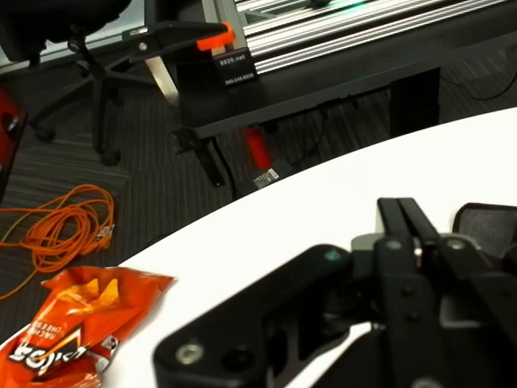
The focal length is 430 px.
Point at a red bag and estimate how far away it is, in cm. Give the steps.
Location: (72, 329)
Edge pixels: (39, 308), (110, 361)
Size in pixels = sqrt((110 - 39)^2 + (361 - 308)^2) = 89 px
Actual size ≈ 8.1 cm
Depth = focal length * actual size / size in pixels = 430 * 8.1 / 89 = 39.1 cm
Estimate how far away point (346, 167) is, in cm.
48.4
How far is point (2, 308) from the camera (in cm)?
130.0
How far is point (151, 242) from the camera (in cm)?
137.0
